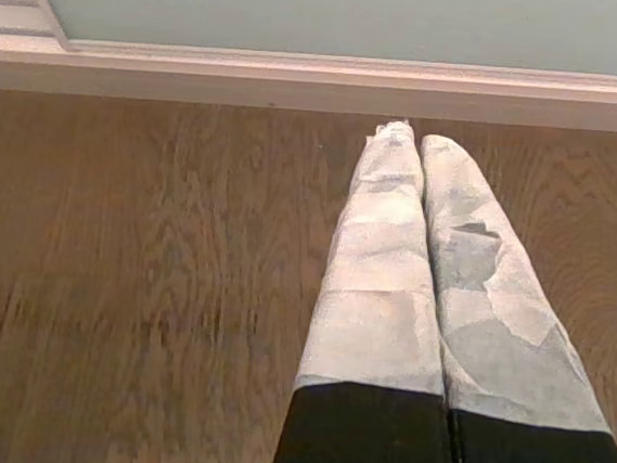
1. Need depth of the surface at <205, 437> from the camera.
69.7cm.
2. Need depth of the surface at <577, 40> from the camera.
69.4cm.
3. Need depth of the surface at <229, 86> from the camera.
80.8cm.
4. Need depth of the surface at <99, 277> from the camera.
76.0cm.
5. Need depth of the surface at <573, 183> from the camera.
80.5cm.
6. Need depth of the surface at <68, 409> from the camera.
70.9cm.
